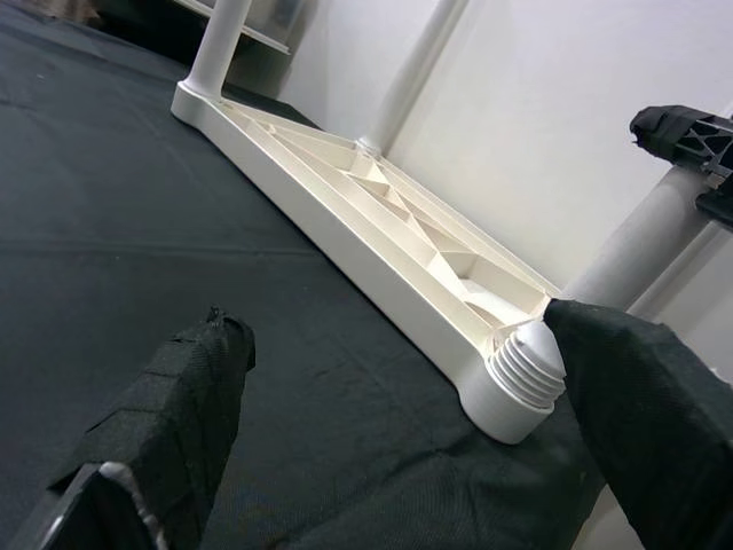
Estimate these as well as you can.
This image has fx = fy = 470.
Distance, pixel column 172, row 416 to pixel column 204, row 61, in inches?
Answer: Best guess: 23.1 inches.
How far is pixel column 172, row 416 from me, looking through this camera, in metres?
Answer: Close to 0.065 metres.
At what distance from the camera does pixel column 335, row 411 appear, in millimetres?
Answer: That's 267 millimetres.
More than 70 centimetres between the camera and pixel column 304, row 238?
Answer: no
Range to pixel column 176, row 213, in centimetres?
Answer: Pixel column 176, row 213 sits about 37.0 centimetres away.
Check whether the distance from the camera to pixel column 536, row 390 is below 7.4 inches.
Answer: no
